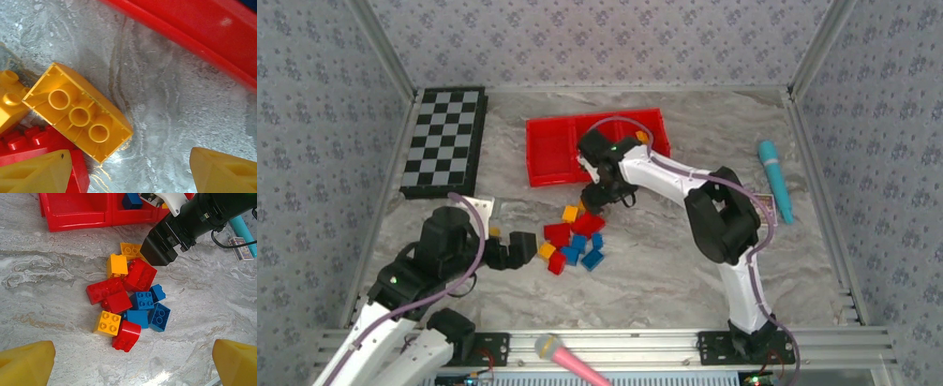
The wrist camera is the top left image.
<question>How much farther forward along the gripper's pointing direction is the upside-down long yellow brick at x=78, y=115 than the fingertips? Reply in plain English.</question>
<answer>0.7 in in the pointing direction.</answer>
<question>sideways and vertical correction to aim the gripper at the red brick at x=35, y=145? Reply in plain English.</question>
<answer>Move the gripper 2.3 in to the left and 0.1 in up.</answer>
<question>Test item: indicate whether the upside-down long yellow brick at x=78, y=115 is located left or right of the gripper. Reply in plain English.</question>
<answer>Pretty sure it's left.</answer>
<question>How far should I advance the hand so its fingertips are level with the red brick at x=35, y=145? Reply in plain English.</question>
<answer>About 0.2 in.</answer>
